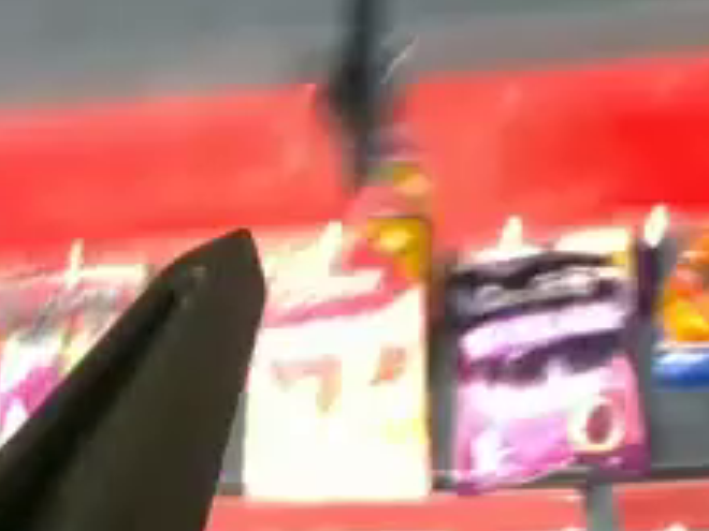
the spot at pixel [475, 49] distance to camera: 213 mm.
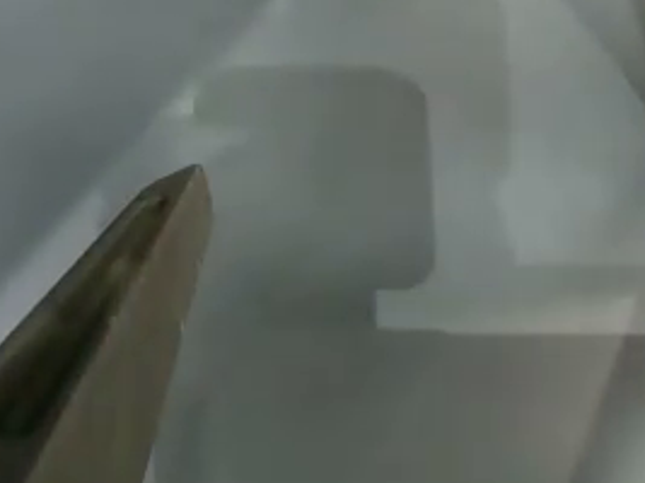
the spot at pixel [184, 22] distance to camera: 175 mm.
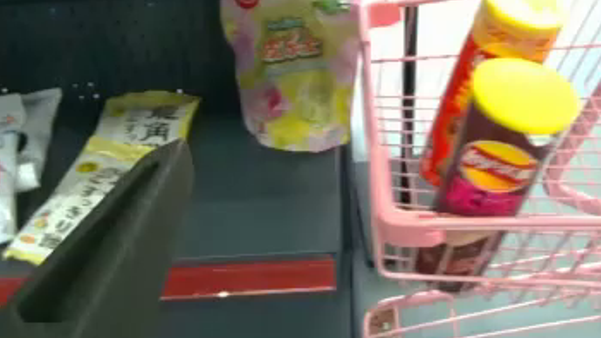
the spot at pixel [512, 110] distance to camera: 341 mm.
